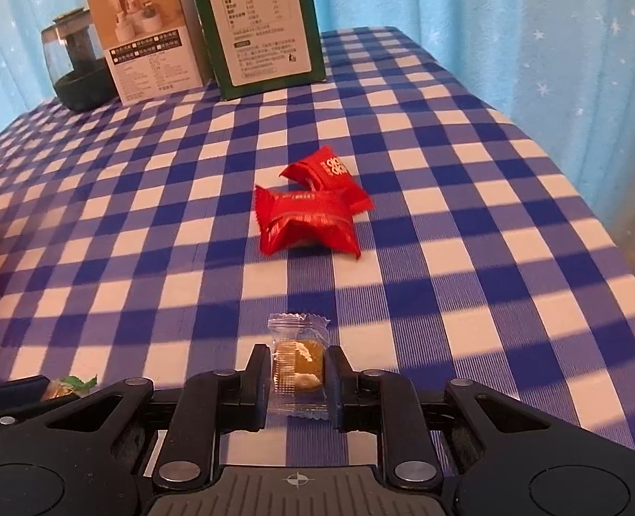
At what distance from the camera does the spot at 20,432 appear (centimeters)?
5.5 centimeters.
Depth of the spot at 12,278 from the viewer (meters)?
0.280 meters.
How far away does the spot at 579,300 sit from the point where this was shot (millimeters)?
200 millimeters.
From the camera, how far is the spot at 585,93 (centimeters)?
61.5 centimeters.
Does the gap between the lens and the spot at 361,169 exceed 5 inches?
Yes.
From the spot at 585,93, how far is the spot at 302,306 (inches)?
29.5 inches.
